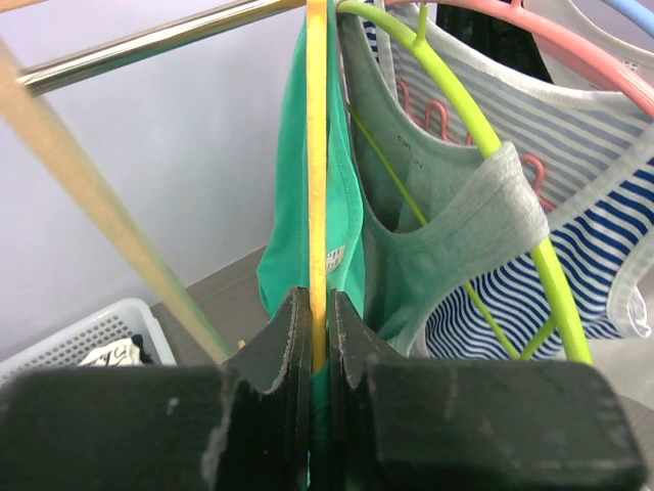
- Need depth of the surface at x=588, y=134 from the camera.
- about 24.7cm
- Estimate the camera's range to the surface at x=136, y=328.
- about 64.6cm
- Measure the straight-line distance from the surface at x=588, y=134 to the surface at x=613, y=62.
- about 4.3cm
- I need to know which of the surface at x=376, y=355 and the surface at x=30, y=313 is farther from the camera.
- the surface at x=30, y=313
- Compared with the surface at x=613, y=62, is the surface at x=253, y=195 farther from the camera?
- yes
